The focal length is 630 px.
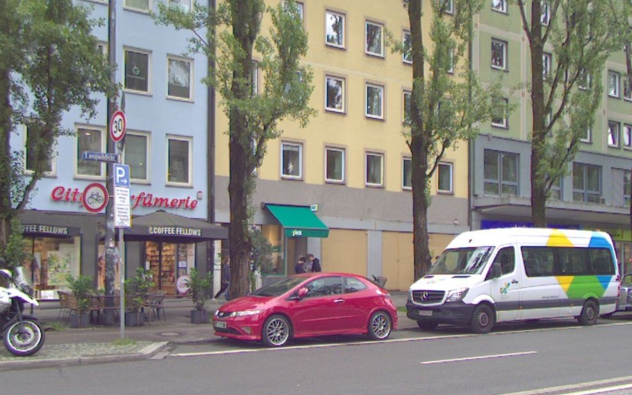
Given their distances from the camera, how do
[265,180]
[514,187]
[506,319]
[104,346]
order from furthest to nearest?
1. [514,187]
2. [265,180]
3. [506,319]
4. [104,346]

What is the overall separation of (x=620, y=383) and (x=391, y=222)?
21977mm

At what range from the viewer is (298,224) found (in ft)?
79.7

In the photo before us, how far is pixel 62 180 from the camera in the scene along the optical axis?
68.1 feet

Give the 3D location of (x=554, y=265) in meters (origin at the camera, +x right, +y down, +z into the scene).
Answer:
(6.24, 1.77, 17.18)

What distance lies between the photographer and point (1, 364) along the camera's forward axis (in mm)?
8976

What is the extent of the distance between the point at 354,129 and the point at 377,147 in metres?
1.45

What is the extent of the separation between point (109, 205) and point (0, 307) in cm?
290

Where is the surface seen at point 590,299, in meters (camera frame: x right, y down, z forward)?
(7.63, 2.77, 18.18)

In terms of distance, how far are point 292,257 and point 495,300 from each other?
486 inches

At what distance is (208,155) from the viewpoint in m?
24.1

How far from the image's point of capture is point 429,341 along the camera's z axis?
40.4 ft

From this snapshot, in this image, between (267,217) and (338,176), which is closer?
(267,217)

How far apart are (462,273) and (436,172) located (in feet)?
55.6

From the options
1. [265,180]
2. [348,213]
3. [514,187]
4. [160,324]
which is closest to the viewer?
[160,324]

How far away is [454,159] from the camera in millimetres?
32022

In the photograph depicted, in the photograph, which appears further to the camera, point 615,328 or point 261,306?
point 615,328

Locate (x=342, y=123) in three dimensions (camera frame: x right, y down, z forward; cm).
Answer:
(111, -309, 2802)

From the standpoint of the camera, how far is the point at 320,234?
2688 centimetres

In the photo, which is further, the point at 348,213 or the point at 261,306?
the point at 348,213

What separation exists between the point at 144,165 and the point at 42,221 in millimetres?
7570

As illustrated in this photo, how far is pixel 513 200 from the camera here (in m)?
31.8

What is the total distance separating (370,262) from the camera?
93.0 feet
